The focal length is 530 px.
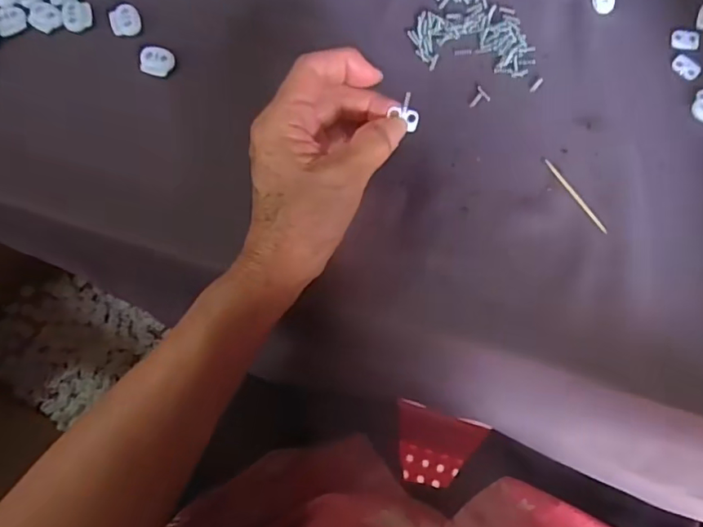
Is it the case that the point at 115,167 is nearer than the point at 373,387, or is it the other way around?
the point at 373,387

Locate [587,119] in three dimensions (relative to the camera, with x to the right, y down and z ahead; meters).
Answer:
(0.159, -0.097, 0.352)

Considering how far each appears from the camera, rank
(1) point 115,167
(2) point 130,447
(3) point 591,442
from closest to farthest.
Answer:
(2) point 130,447
(3) point 591,442
(1) point 115,167

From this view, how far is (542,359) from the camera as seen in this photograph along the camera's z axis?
12.54 inches

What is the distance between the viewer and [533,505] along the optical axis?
35.7 centimetres

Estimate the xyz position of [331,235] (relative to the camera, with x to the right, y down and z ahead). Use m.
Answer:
(-0.010, -0.015, 0.288)

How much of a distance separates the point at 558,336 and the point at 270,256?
179 millimetres

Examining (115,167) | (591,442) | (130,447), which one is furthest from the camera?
(115,167)

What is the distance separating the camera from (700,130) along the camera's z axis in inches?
13.65

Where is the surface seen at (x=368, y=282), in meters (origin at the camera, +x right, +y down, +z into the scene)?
(0.011, 0.012, 0.334)

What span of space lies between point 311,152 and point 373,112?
2.06 inches

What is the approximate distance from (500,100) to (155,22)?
9.64 inches

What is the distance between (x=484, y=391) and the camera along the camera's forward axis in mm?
344

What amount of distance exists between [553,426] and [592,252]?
4.78 inches

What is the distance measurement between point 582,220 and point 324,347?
0.191 metres

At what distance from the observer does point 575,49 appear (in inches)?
14.40

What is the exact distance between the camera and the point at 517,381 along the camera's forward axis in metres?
0.332

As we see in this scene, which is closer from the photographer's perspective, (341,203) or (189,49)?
(341,203)

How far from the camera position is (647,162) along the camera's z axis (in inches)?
13.39

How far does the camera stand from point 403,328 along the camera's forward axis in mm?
336

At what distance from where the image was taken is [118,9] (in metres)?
0.382

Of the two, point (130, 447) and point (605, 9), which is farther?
point (605, 9)

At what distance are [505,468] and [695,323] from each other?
23.1 centimetres
